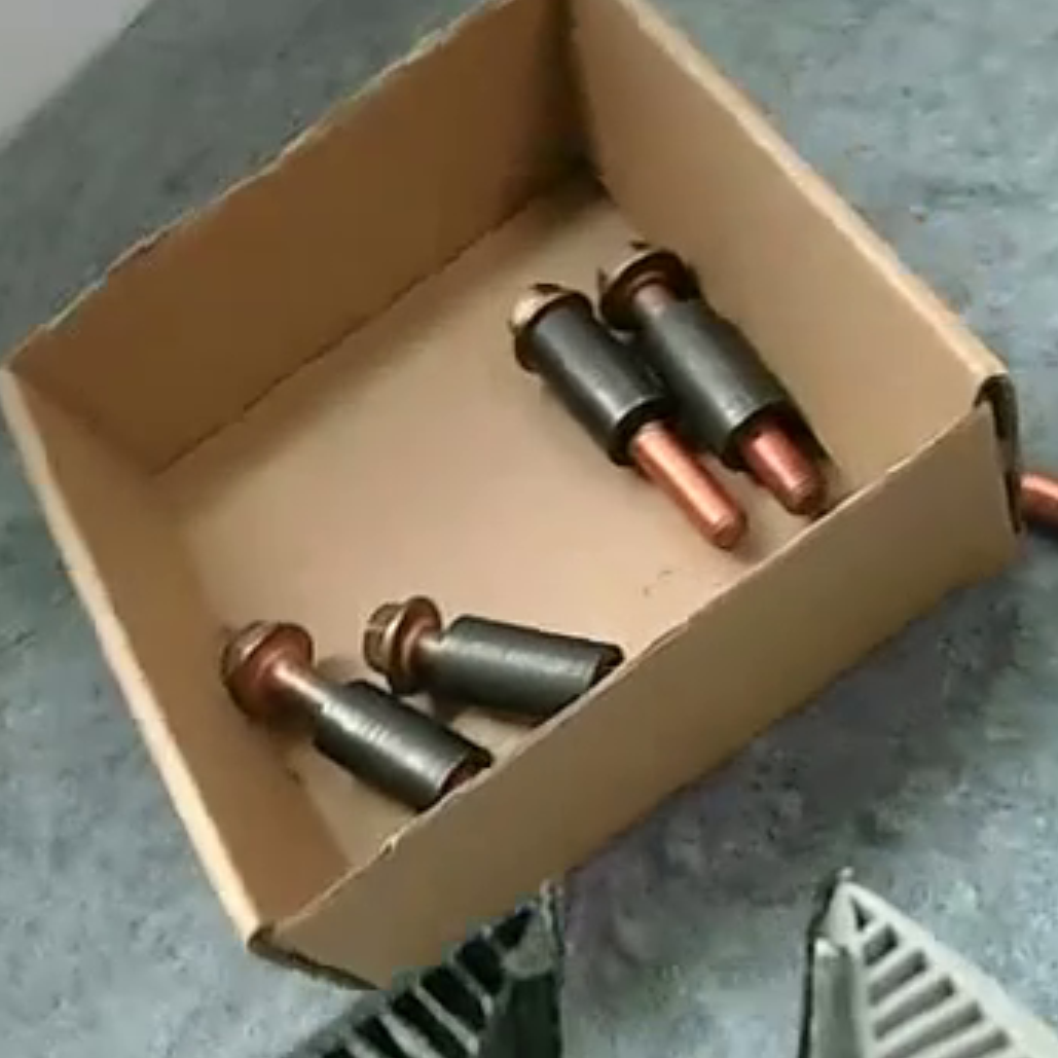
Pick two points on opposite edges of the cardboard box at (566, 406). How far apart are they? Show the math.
Physical size ≈ 15.5 cm
Edge pixels: (134, 708), (847, 211)
Size in pixels = √((847 − 134)² + (708 − 211)²) = 869 px
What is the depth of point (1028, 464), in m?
0.27
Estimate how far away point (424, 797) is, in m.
0.27
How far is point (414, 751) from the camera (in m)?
0.27
